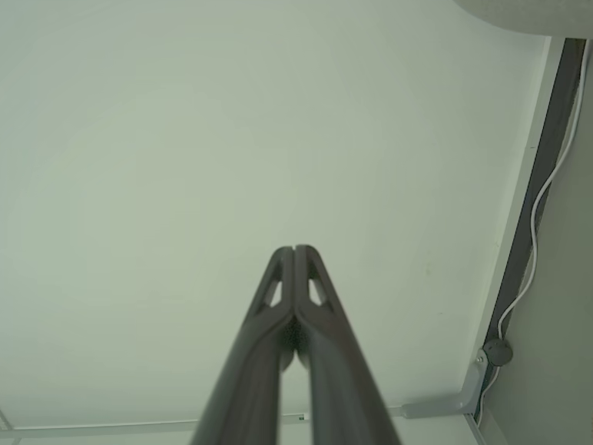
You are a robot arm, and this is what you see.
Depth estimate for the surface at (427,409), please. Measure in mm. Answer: 873
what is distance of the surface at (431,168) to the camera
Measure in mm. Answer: 630
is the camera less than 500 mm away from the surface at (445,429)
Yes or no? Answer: no
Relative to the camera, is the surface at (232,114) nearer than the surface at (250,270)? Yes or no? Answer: yes
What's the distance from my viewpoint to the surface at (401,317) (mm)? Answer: 778
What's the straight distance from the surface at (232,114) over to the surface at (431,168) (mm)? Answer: 329
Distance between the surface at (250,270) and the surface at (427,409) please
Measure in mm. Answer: 540
